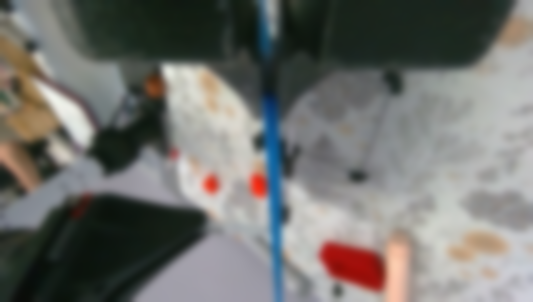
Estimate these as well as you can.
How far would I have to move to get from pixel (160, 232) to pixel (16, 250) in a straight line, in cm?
9cm
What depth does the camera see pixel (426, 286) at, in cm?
42cm
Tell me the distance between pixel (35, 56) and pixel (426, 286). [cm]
113cm
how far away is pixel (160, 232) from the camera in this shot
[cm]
19cm
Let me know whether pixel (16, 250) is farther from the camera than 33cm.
No
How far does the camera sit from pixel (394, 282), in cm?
40cm
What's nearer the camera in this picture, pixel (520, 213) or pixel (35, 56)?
Pixel (520, 213)
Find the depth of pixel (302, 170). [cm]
42cm
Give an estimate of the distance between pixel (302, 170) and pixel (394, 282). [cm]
22cm
